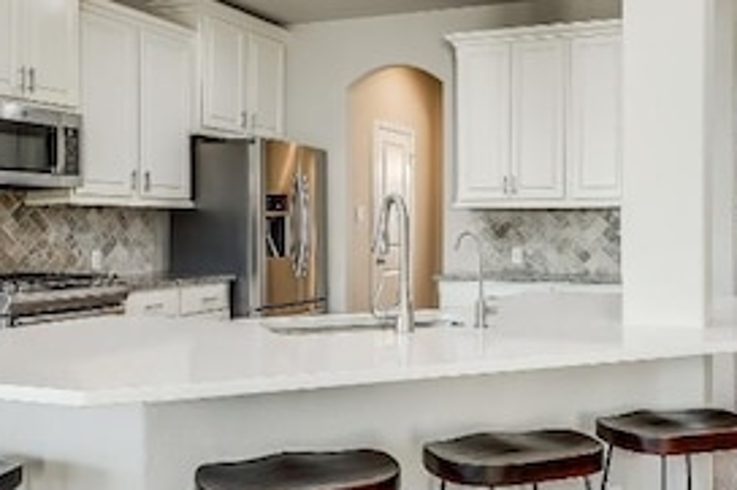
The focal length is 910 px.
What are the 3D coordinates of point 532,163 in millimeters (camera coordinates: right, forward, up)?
(1039, 5649, 513)

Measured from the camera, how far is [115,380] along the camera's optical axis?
190 centimetres

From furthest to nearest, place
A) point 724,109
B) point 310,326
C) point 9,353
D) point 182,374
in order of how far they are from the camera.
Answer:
point 724,109
point 310,326
point 9,353
point 182,374

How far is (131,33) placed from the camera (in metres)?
5.37

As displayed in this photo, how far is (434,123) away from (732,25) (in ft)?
12.4

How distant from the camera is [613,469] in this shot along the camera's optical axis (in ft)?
8.44

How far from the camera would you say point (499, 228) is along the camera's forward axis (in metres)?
6.20

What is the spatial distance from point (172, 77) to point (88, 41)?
0.66 m

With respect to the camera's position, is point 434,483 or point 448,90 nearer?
point 434,483

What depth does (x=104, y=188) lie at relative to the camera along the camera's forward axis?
5.19 meters

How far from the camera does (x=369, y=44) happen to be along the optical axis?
649cm

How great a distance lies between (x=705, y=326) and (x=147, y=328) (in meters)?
1.64

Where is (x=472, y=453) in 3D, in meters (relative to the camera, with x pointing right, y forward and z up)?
(0.24, 2.09, -0.48)

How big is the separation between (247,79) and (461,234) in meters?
1.78

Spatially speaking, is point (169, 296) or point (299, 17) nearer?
point (169, 296)

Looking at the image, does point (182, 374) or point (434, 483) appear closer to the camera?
point (182, 374)

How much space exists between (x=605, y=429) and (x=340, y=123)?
4.54 m

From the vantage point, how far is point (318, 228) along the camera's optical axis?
20.5ft

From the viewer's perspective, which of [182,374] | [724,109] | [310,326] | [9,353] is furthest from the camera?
[724,109]

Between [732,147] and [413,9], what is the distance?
249cm

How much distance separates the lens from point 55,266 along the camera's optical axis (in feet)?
17.5

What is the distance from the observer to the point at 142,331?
2.75 m

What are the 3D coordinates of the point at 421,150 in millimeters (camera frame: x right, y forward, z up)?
(488, 8093, 845)
